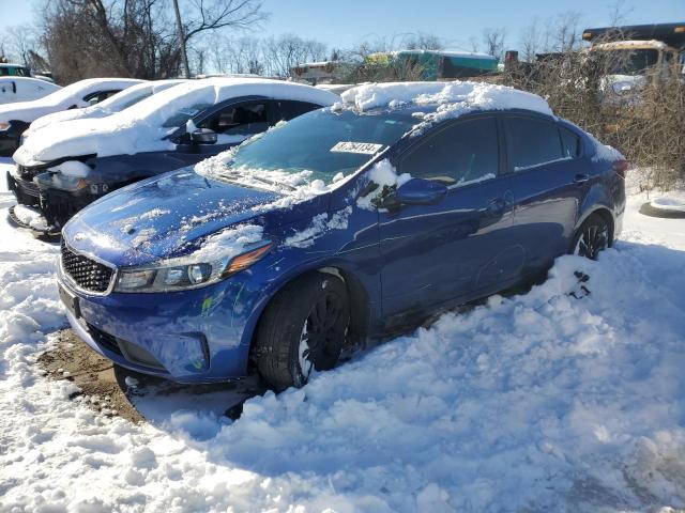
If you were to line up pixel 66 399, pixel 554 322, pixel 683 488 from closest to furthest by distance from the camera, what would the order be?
pixel 683 488 < pixel 66 399 < pixel 554 322

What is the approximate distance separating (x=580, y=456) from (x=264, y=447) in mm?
1467

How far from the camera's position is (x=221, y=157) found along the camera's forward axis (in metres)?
4.24

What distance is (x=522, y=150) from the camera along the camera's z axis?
13.6ft

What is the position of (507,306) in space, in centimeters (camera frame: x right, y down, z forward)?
(118, 35, 404)

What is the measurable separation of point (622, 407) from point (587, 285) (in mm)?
1496

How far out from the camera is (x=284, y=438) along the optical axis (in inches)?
104

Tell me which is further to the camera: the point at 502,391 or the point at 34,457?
the point at 502,391

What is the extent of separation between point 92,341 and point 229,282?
35.9 inches

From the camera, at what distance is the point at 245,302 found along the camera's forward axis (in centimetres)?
277

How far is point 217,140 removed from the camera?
19.6 ft

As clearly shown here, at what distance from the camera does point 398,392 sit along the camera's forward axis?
3043 millimetres

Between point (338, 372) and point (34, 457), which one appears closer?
point (34, 457)

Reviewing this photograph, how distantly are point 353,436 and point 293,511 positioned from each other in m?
0.54

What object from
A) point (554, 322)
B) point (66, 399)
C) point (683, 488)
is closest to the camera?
point (683, 488)

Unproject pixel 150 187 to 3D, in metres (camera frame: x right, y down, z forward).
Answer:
(-1.26, -0.45, 3.72)

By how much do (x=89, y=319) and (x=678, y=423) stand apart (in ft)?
10.00

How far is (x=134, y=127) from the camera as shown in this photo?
19.1 ft

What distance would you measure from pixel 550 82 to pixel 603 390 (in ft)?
25.9

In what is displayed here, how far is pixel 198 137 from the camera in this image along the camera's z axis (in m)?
5.45

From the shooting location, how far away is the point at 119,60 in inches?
1110

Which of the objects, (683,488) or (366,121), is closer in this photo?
(683,488)

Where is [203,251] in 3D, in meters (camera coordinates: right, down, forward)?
(-0.67, -0.02, 2.76)
